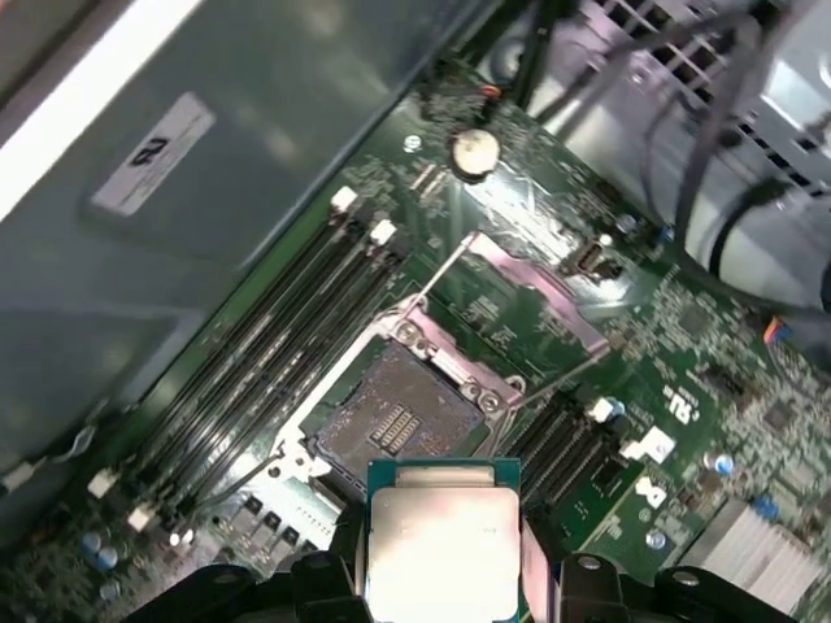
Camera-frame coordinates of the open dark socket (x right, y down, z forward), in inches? (-0.4, 1.7, 8.7)
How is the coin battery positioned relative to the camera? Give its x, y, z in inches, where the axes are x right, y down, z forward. (1.0, -2.8, 8.7)
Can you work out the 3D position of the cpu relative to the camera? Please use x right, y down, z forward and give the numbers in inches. (0.3, 2.5, 5.7)
